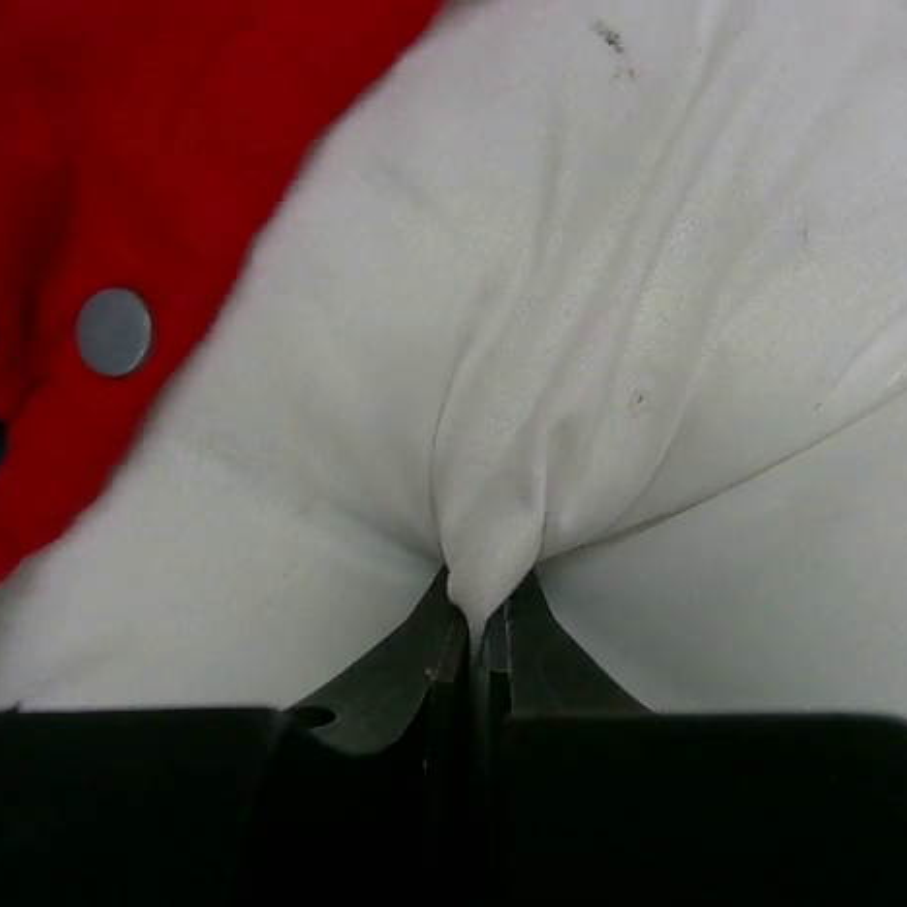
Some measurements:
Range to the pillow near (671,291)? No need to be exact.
About 6 inches
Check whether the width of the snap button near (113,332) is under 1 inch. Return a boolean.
True
